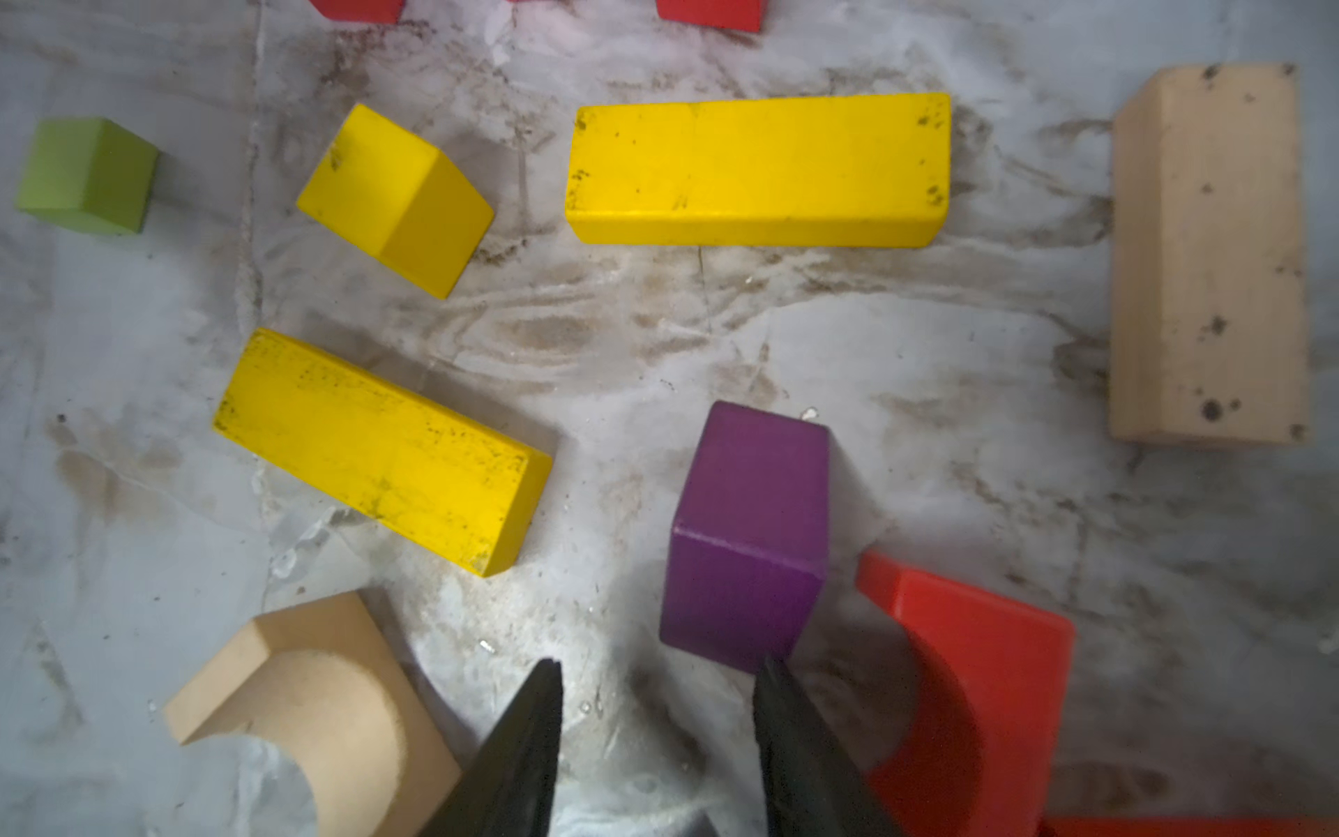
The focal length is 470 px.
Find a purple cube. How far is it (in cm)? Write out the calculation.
Position in the image: (746, 573)
Endpoints: (674, 521), (827, 559)
Size in the image = √((827 − 674)² + (559 − 521)²) = 158 px
Real size ≈ 2.9 cm
Depth = focal length × real size / size in the image = 470 × 2.9 / 158 = 8.6 cm
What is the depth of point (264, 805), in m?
0.126
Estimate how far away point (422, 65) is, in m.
0.151
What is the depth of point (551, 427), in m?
0.127
